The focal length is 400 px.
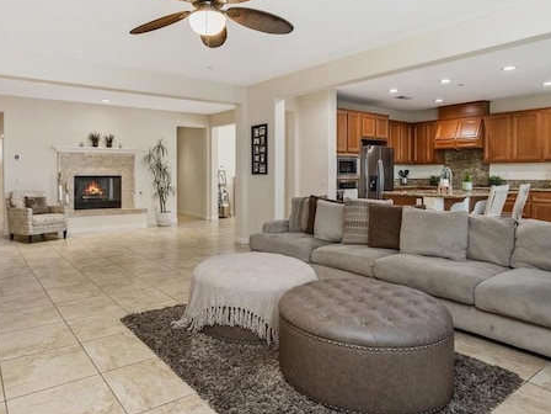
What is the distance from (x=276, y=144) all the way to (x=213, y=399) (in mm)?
4564

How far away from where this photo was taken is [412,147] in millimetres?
9182

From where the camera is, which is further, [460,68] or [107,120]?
[107,120]

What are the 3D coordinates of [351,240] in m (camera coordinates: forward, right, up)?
(4.09, 0.73, -0.33)

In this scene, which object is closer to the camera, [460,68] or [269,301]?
[269,301]

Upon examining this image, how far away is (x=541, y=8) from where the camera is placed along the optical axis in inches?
137

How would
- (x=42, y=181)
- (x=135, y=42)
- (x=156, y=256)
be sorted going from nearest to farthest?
(x=135, y=42), (x=156, y=256), (x=42, y=181)

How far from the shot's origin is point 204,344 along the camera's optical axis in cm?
263

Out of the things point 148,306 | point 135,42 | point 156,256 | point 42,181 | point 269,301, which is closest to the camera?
point 269,301

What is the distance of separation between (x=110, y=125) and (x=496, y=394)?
8.11m

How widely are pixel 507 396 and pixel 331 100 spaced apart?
5242 millimetres

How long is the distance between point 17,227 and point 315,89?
17.3ft

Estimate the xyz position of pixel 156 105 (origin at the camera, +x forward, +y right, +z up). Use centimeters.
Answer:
(828, -254, 217)

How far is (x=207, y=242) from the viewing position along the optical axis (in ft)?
22.2

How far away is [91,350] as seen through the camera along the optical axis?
8.23 feet

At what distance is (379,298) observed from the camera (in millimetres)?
2275

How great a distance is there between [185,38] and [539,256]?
372cm

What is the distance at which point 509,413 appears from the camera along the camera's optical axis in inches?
81.7

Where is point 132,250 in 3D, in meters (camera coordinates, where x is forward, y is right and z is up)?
(5.82, -2.15, -0.65)

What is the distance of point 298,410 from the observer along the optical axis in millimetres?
1948

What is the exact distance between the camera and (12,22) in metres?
3.51

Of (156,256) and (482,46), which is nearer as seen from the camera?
(482,46)

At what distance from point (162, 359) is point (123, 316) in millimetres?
889
